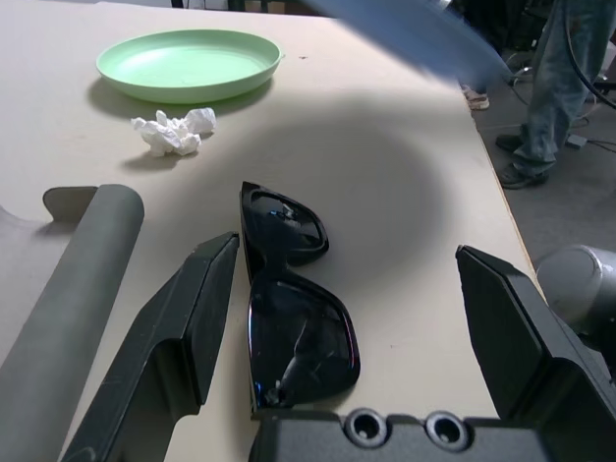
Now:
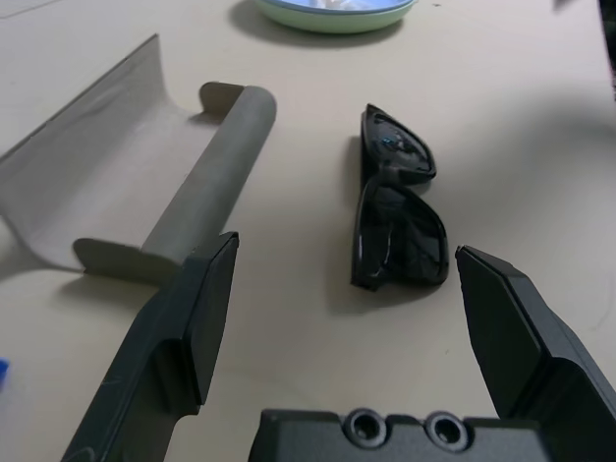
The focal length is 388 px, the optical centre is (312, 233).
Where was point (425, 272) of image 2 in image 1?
[336, 376]
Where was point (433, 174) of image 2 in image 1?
[326, 247]
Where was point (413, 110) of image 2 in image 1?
[295, 175]
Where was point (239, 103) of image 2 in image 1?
[93, 207]
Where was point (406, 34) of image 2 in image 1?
[276, 95]
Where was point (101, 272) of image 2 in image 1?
out of view
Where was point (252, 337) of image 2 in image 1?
out of view
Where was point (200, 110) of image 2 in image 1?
[50, 219]
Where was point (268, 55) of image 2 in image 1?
[131, 137]
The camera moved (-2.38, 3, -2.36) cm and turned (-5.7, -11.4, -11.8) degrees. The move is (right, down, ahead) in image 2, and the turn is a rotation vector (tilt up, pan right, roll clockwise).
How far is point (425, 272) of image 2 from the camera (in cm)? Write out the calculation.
Same point in image 1: (336, 376)
Lens distortion: small
Without the rotation = (336, 376) rotated by (5.7, 11.4, 11.8) degrees = (387, 346)
Parallax in y = 346 - 272 = 74 px
Pixels from centre = 346 - 233 = 113 px
Depth = (focal length * move down - pixels from centre * move ahead) / parallax = (388 * 3 - 113 * (-2.36)) / 74 = (1164 - (-266.68)) / 74 = 1430.68 / 74 = 19.3 cm
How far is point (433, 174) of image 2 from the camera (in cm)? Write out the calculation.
Same point in image 1: (326, 247)
Lens distortion: small
Without the rotation = (326, 247) rotated by (5.7, 11.4, 11.8) degrees = (405, 219)
Parallax in y = 219 - 174 = 45 px
Pixels from centre = 219 - 233 = -14 px
Depth = (focal length * move down - pixels from centre * move ahead) / parallax = (388 * 3 - (-14) * (-2.36)) / 45 = (1164 - 33.04) / 45 = 1130.96 / 45 = 25.1 cm
